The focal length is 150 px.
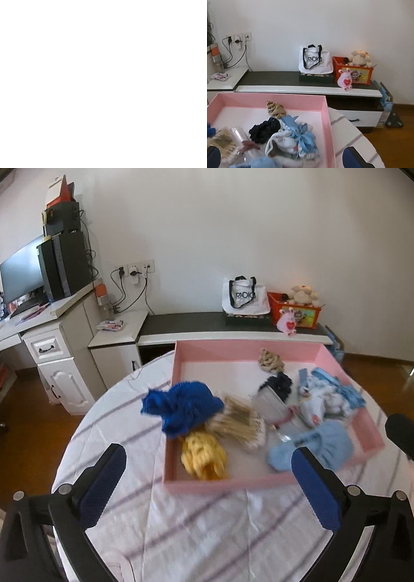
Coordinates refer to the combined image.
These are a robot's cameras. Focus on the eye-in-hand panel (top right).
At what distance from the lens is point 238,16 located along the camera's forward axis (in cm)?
109.1

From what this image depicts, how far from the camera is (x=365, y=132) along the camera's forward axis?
1277 millimetres

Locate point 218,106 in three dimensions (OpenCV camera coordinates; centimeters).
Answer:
(-23.9, 5.4, 32.6)

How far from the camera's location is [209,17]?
3.414 feet

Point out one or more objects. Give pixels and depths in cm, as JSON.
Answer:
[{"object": "low TV cabinet", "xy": [306, 86], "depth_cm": 112.2}, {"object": "blue bow", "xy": [306, 139], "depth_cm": 19.8}, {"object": "navy scrunchie", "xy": [264, 130], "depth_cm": 27.1}]

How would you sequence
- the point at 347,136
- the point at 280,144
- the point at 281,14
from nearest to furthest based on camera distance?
the point at 280,144
the point at 347,136
the point at 281,14

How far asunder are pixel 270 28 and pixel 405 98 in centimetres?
176.4

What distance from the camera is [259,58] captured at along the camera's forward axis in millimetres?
1294

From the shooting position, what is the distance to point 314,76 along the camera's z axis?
119.4 centimetres

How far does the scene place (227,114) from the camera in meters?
0.32

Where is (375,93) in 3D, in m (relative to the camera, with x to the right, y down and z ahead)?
(0.562, 0.061, 1.153)

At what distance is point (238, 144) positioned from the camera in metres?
0.21

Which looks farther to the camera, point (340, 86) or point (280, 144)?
point (340, 86)

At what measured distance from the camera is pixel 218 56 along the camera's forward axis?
45.29 inches

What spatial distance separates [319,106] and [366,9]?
118.9 centimetres

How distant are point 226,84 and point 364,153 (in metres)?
1.11

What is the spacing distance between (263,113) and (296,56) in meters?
1.02

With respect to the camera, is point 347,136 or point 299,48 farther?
point 299,48
